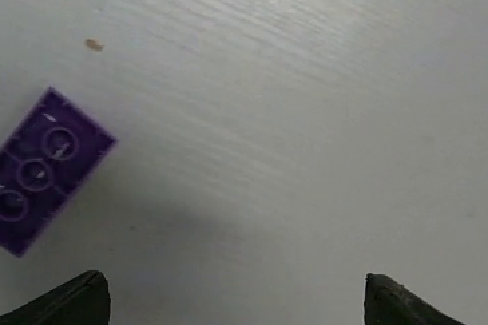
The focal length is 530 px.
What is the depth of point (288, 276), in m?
0.264
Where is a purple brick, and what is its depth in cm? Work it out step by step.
Pixel: (56, 146)
Edge pixels: (1, 149), (66, 202)
Apparent size = sqrt((66 - 1)**2 + (202 - 149)**2) = 84 px
True size ~ 3.1 cm
Distance = focal length * true size / apparent size = 530 * 3.1 / 84 = 19.6 cm
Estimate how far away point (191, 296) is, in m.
0.258
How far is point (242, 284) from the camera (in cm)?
26.1
